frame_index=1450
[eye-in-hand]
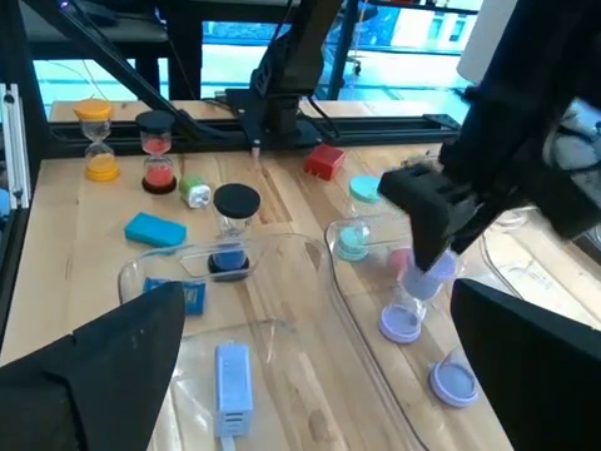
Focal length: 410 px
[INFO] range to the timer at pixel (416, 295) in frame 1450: 381 millimetres.
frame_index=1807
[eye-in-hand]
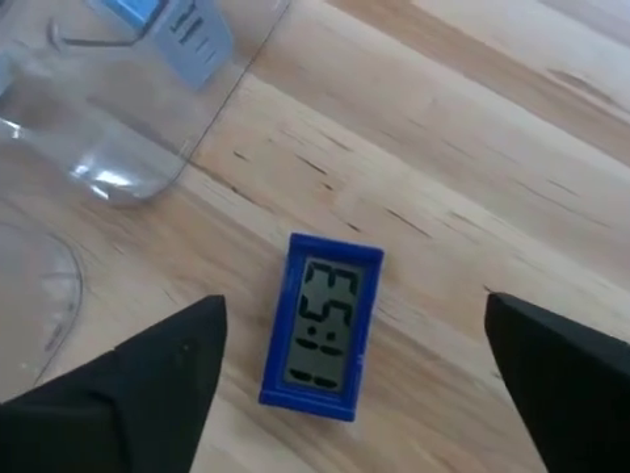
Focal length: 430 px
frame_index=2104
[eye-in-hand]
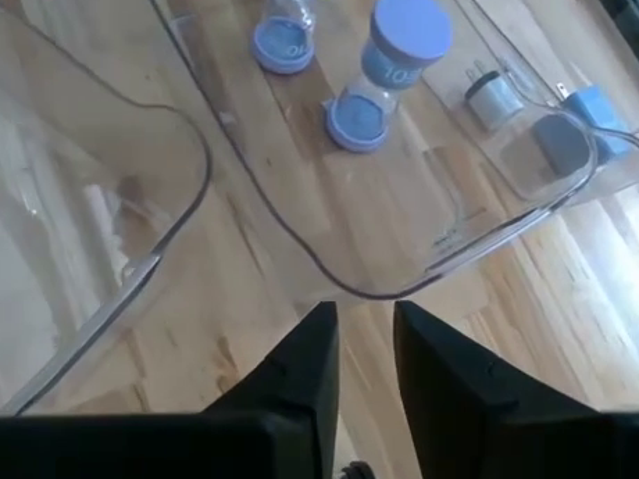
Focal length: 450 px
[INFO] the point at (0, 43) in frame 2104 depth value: 279 millimetres.
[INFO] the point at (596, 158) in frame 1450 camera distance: 256 millimetres.
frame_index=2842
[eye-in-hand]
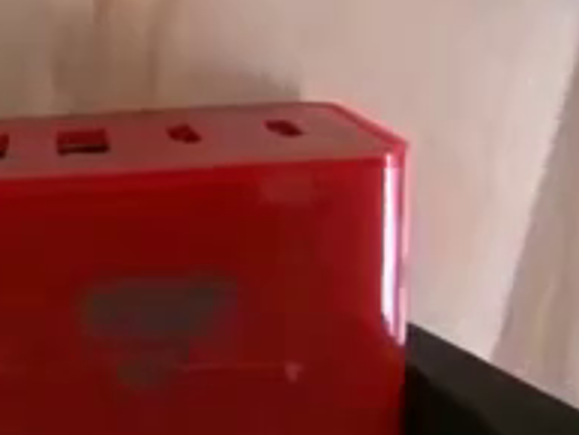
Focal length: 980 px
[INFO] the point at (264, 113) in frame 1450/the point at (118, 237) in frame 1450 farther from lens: The point at (264, 113) in frame 1450.
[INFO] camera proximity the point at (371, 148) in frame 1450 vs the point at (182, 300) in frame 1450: The point at (182, 300) in frame 1450.
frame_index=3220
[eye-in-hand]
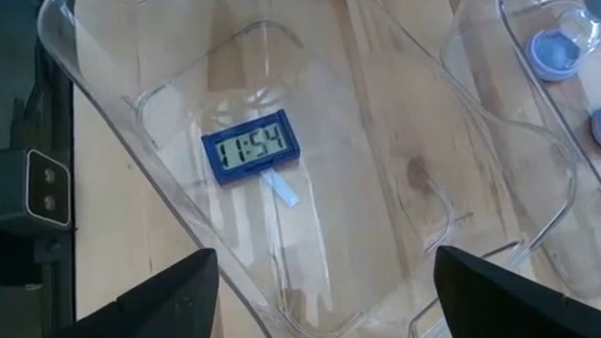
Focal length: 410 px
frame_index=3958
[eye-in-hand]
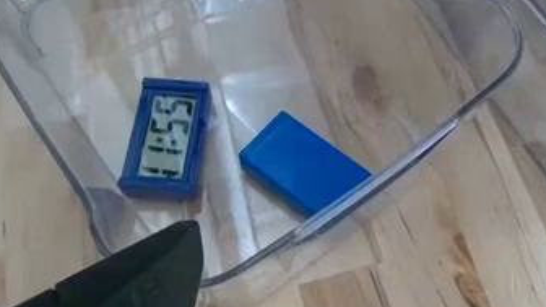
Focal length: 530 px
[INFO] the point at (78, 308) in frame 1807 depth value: 176 millimetres.
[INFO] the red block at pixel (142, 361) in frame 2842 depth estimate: 80 millimetres.
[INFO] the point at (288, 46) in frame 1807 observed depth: 181 millimetres.
